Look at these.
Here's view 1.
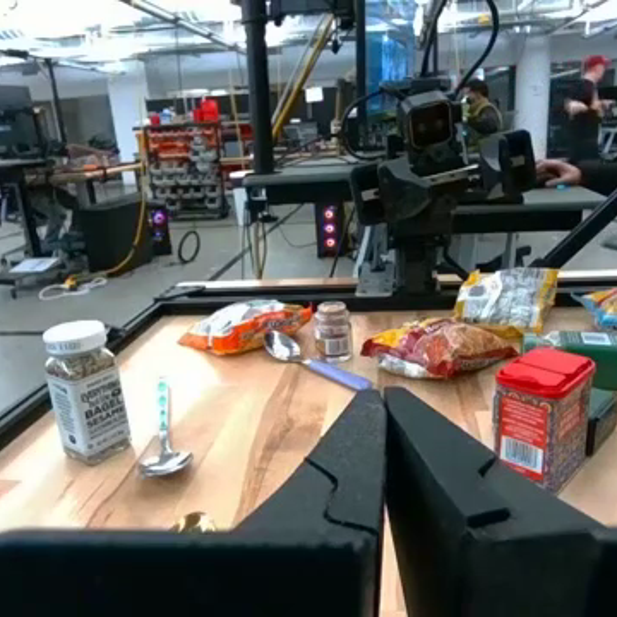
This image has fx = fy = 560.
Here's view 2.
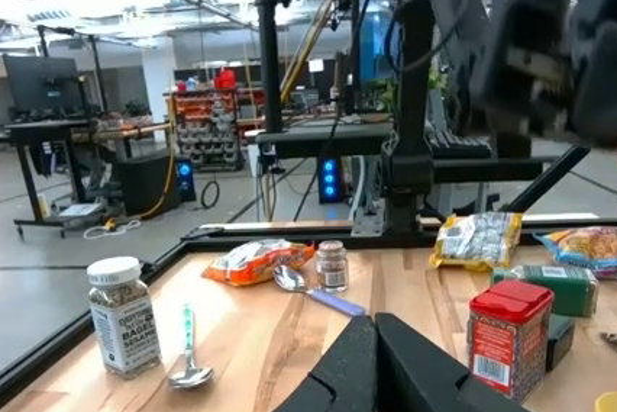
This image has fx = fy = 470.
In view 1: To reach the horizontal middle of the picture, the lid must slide right.
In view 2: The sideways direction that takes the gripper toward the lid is right.
